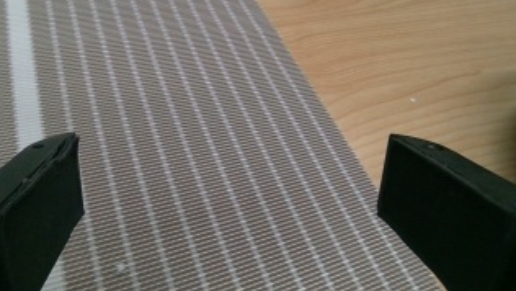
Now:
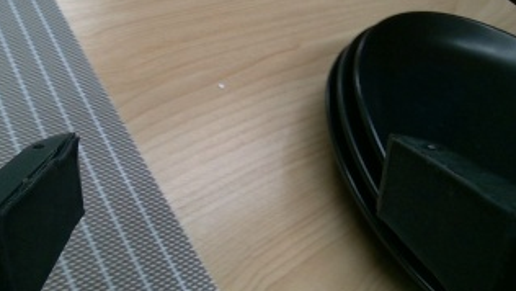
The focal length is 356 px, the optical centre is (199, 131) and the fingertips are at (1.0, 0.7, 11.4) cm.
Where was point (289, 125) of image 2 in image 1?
[482, 145]
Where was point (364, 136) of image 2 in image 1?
out of view
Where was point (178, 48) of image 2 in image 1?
[369, 60]
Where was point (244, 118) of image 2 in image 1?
[437, 132]
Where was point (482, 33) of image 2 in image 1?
out of view
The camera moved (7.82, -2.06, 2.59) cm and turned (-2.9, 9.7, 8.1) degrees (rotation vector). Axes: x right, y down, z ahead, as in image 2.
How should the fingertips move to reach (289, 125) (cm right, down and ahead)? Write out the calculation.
Match in image 1: (482, 145)
Lens distortion: small
Corrected for the turn = (482, 145) rotated by (2.9, -9.7, -8.1) degrees = (393, 95)
Parallax in x = 393 - 289 = 104 px
Pixels from centre = 393 - 199 = 194 px
Depth = (focal length * move right - pixels from centre * move ahead) / parallax = (356 * 7.82 - 194 * 2.59) / 104 = (2783.92 - 502.46) / 104 = 2281.46 / 104 = 21.9 cm
Right of the camera = (x - centre x) * depth / focal length = (289 - 199) * 21.9 / 356 = 5.5 cm
Down from the camera = (y - centre y) * depth / focal length = (125 - 131) * 21.9 / 356 = -0.4 cm
From the fingertips = (right, down, depth) - fingertips = (5.5, -0.4, 21.9) - (1.0, 0.7, 11.4) = (4.5, -1.1, 10.5) cm
Would the fingertips close on that exact spot? no
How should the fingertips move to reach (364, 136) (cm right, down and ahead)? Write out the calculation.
Match in image 1: out of view, so can't triangulate
Estimated depth: about 16.9 cm
Right of the camera = (x - centre x) * depth / focal length = (364 - 199) * 16.9 / 356 = 7.8 cm
Down from the camera = (y - centre y) * depth / focal length = (136 - 131) * 16.9 / 356 = 0.2 cm
From the fingertips = (right, down, depth) - fingertips = (7.8, 0.2, 16.9) - (1.0, 0.7, 11.4) = (6.8, -0.5, 5.5) cm
Would the fingertips close on that exact spot? no
